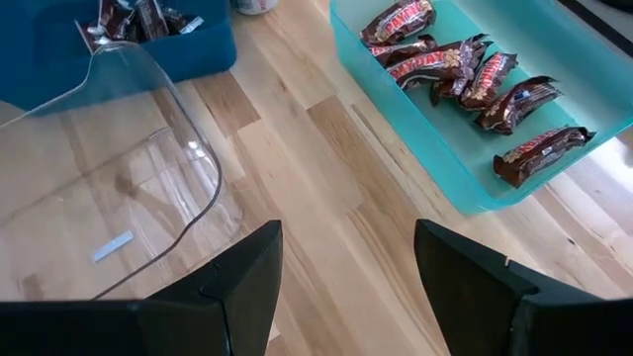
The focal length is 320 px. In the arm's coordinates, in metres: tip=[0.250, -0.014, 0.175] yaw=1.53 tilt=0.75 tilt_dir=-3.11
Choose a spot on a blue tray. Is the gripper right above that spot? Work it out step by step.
Blue tray: pixel (532, 29)
Spot straight below the gripper: (348, 279)
Gap right in the image ≈ 0.199 m
Gap up in the image ≈ 0.249 m
Image right, in the arm's axes = (cos(yaw), sin(yaw)) = (cos(1.53), sin(1.53)) = (0.041, 0.999)
Image up, in the arm's axes = (-sin(yaw), cos(yaw)) = (-0.999, 0.041)
Move = gap right × image right + gap up × image up = 0.199 × (0.041, 0.999) + 0.249 × (-0.999, 0.041) = (-0.241, 0.209) m
Goal = tip + move = (0.250, -0.014) + (-0.241, 0.209) = (0.009, 0.195) m
Length of the move = √((-0.241)² + 0.209²) = 0.319 m
Lined up (within 0.02 m)? 0.319 ≥ 0.02, so no
